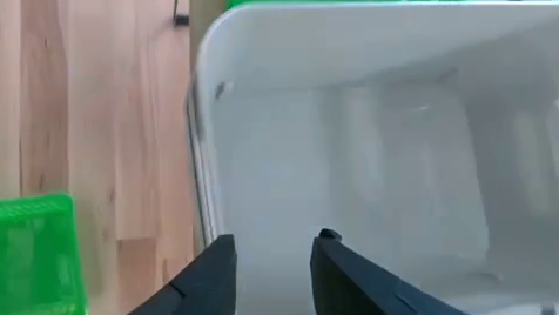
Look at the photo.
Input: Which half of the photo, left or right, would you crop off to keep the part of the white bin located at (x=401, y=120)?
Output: left
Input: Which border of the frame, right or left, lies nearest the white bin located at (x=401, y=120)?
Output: right
